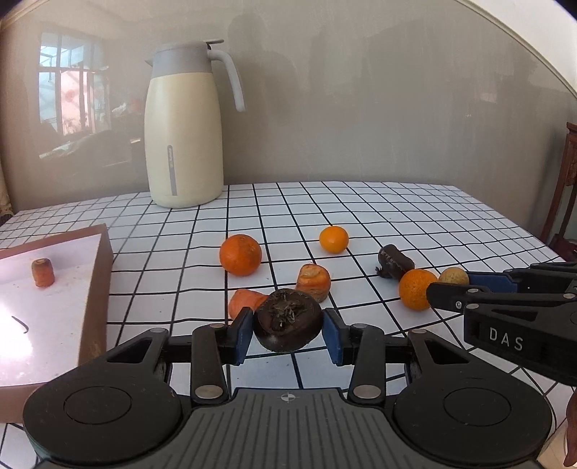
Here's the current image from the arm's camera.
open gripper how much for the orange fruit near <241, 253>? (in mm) 40 millimeters or so.
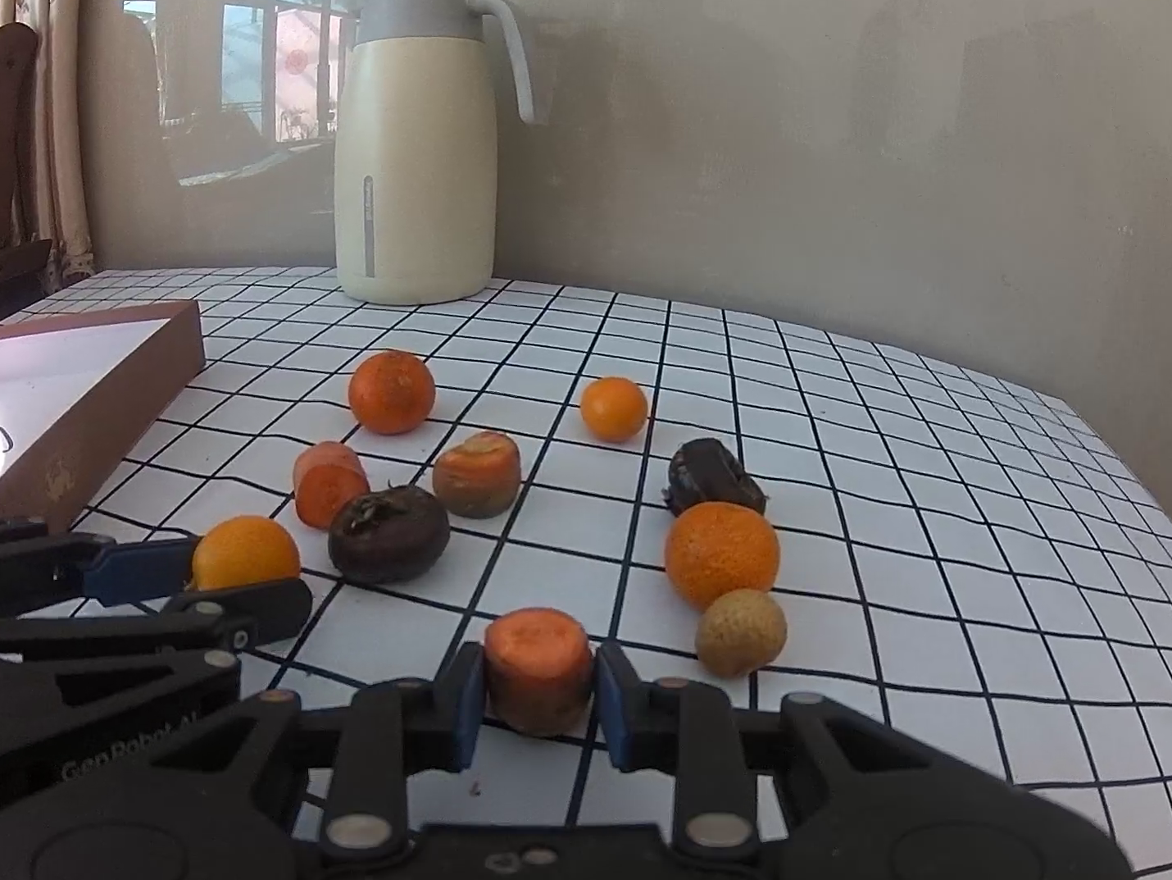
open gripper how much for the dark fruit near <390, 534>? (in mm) 41 millimeters or so.
